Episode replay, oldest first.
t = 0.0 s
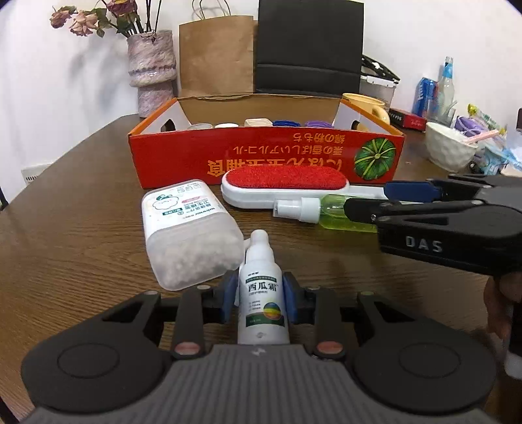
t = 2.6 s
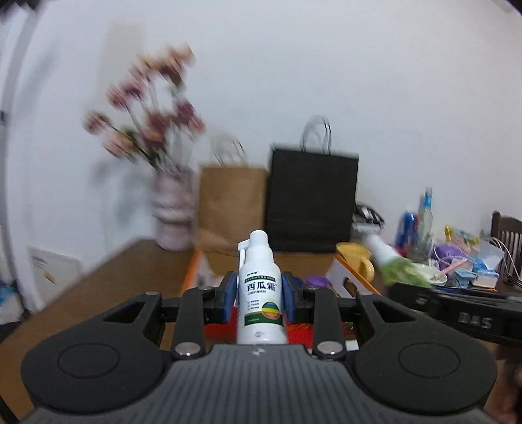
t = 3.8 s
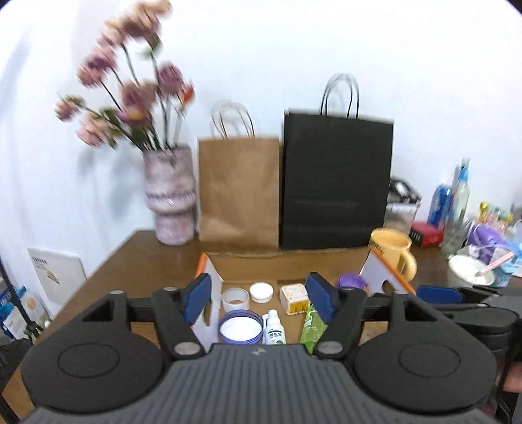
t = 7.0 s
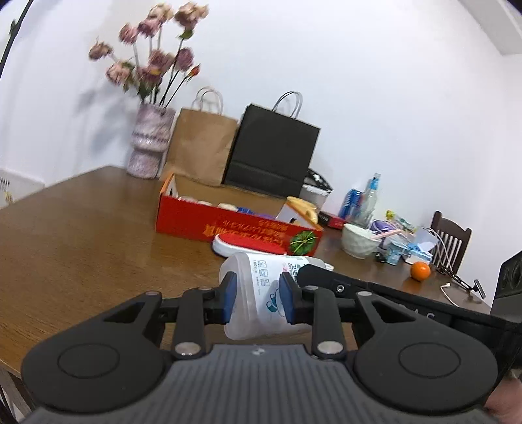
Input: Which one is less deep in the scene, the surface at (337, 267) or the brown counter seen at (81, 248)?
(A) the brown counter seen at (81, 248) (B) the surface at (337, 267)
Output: A
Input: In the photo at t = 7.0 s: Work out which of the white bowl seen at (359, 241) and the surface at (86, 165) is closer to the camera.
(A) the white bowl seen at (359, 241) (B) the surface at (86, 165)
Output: A
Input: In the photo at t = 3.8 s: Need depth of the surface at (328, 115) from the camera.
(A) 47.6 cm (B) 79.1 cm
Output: A
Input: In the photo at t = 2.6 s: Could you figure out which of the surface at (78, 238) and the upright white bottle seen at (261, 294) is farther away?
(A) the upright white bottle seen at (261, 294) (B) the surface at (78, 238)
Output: B
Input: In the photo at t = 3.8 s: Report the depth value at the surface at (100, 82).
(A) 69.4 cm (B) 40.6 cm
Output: B
